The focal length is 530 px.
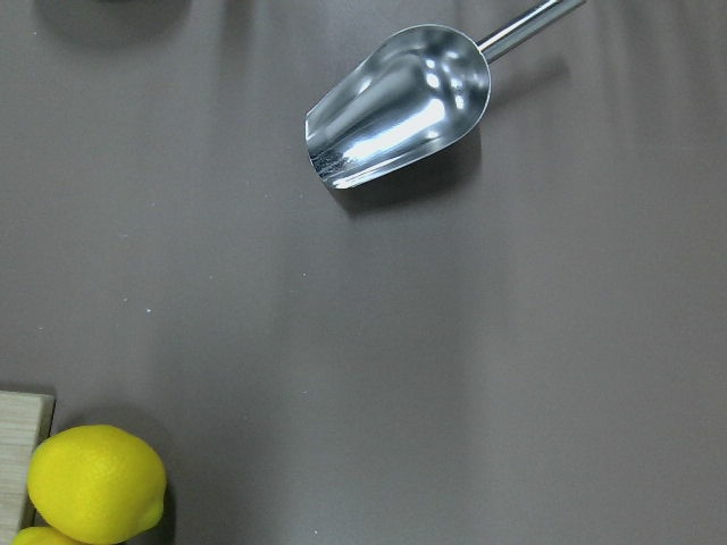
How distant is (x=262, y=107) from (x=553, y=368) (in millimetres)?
309

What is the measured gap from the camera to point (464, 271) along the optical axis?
40.6cm

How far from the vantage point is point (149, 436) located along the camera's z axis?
37.7cm

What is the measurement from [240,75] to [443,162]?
185mm

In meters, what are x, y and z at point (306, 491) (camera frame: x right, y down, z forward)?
(-0.042, 0.156, 0.371)

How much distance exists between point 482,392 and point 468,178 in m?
0.17

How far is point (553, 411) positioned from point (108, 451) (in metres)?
0.30

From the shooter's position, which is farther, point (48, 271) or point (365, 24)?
point (365, 24)

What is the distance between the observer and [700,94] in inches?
17.36

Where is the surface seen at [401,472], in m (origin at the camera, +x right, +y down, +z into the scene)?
(0.026, 0.144, 0.375)

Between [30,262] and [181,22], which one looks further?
[181,22]

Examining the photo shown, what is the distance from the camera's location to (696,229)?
0.42 meters

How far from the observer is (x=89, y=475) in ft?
1.03

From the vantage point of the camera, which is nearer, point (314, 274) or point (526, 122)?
point (314, 274)

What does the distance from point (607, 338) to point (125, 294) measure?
36.6 centimetres

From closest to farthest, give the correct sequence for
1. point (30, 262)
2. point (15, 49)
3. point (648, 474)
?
point (648, 474) → point (30, 262) → point (15, 49)

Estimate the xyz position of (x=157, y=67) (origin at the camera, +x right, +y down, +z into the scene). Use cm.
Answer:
(-17.4, -17.0, 43.9)

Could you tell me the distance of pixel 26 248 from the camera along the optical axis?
0.40 m

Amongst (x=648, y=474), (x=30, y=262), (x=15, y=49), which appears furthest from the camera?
(x=15, y=49)

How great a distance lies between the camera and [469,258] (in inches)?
16.09

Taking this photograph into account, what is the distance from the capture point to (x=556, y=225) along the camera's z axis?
415 millimetres

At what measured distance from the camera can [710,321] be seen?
402 mm

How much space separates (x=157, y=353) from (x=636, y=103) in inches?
17.07
